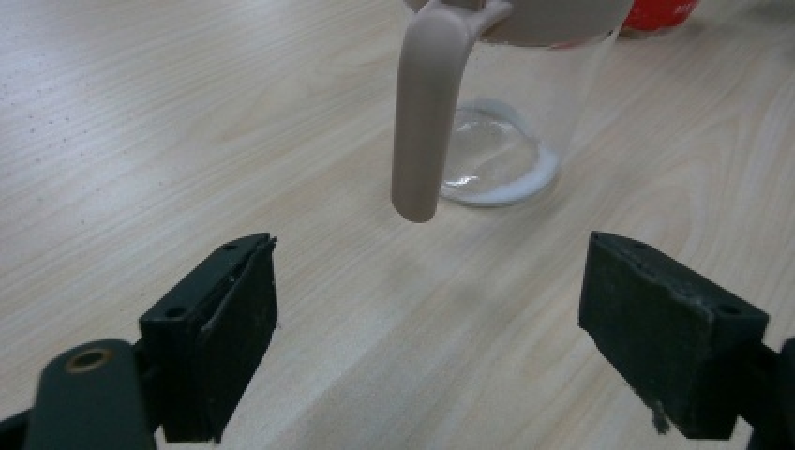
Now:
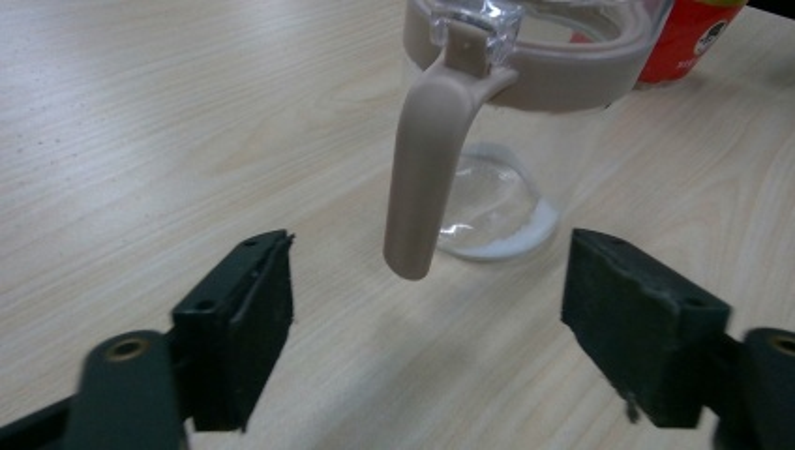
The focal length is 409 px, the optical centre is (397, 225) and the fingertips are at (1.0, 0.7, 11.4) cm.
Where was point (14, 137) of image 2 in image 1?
[24, 118]
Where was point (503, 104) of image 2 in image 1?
[499, 39]
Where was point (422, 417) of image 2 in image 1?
[437, 349]
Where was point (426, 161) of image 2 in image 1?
[427, 98]
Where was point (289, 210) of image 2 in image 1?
[298, 171]
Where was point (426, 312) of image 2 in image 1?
[435, 255]
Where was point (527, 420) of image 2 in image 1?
[539, 345]
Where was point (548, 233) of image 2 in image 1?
[550, 177]
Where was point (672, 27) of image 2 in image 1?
out of view
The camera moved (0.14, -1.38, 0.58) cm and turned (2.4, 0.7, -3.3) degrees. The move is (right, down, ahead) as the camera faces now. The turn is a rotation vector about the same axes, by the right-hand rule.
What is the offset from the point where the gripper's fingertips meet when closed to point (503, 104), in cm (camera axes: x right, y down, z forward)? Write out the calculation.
Match in image 1: (499, 39)
Lens distortion: small
With the camera's turn undone = (499, 39) rotated by (-2.4, -0.7, 3.3) degrees = (502, 66)
Shift in y = 66 - 104 = -38 px
Pixels from centre = 66 - 225 = -159 px
Depth = (focal length * move down - pixels from centre * move ahead) / shift = (409 * (-1.38) - (-159) * 0.58) / (-38) = (-564.42 - (-92.22)) / (-38) = -472.2 / (-38) = 12.4 cm
Right of the camera = (x - centre x) * depth / focal length = (503 - 397) * 12.4 / 409 = 3.2 cm
Down from the camera = (y - centre y) * depth / focal length = (104 - 225) * 12.4 / 409 = -3.7 cm
Offset = (right, down, depth) - fingertips = (3.2, -3.7, 12.4) - (1.0, 0.7, 11.4) = (2.2, -4.4, 1.0) cm
Would closing now pinch that exact spot? no
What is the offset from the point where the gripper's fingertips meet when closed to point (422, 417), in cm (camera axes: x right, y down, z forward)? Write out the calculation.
Match in image 1: (437, 349)
Lens distortion: small
With the camera's turn undone = (437, 349) rotated by (-2.4, -0.7, 3.3) degrees = (425, 370)
Shift in y = 370 - 417 = -47 px
Pixels from centre = 370 - 225 = 145 px
Depth = (focal length * move down - pixels from centre * move ahead) / shift = (409 * (-1.38) - 145 * 0.58) / (-47) = (-564.42 - 84.1) / (-47) = -648.52 / (-47) = 13.8 cm
Right of the camera = (x - centre x) * depth / focal length = (422 - 397) * 13.8 / 409 = 0.8 cm
Down from the camera = (y - centre y) * depth / focal length = (417 - 225) * 13.8 / 409 = 6.5 cm
Offset = (right, down, depth) - fingertips = (0.8, 6.5, 13.8) - (1.0, 0.7, 11.4) = (-0.2, 5.8, 2.4) cm
Would closing now pinch that exact spot? no
